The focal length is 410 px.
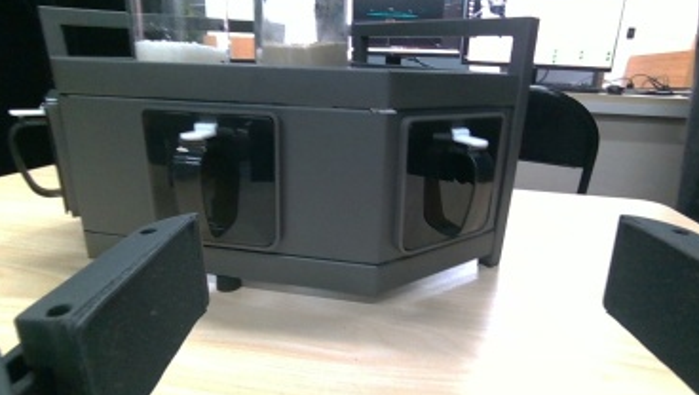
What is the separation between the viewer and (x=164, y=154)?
219 millimetres

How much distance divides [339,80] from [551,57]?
5.834ft

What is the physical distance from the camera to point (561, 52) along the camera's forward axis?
5.394ft

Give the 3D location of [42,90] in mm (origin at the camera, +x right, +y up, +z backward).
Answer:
(-1031, 361, -1432)

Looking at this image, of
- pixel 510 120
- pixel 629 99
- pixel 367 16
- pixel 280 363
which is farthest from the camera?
pixel 367 16

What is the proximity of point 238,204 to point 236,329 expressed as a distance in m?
0.06

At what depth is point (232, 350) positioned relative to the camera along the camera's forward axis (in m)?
0.18

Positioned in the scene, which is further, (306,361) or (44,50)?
(44,50)

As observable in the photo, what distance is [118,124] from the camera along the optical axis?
8.89 inches

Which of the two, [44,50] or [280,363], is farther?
[44,50]

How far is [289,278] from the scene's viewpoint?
0.709 feet

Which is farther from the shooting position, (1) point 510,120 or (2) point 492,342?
(1) point 510,120

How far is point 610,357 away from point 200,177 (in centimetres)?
19.8

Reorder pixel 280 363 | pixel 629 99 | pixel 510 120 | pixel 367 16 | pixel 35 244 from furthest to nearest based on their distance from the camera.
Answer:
pixel 367 16 → pixel 629 99 → pixel 35 244 → pixel 510 120 → pixel 280 363

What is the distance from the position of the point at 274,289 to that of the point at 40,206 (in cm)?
28.7

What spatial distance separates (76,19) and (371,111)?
29.3 cm

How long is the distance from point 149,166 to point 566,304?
23.9 centimetres

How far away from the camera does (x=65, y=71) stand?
9.26 inches

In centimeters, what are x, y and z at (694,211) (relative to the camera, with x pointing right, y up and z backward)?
(97.5, -4.0, -111.7)

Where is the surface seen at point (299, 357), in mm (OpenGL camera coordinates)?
(-21, -67, -173)

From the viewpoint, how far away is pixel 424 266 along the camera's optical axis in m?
0.22

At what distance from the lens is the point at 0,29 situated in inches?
51.96

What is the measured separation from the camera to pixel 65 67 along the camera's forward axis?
235mm
